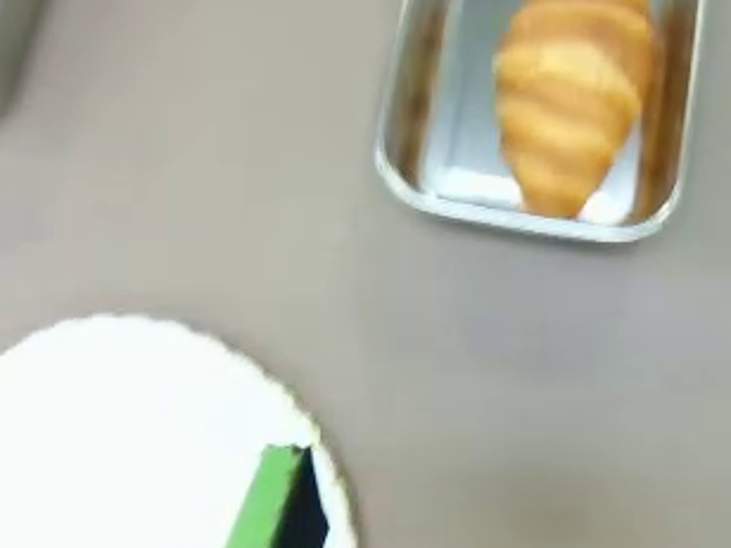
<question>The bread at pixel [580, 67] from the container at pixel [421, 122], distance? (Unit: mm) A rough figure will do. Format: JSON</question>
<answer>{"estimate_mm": 81}</answer>
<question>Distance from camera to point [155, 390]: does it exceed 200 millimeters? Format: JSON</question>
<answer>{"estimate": true}</answer>
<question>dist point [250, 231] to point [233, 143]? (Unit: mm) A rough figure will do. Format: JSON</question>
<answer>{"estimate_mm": 45}</answer>
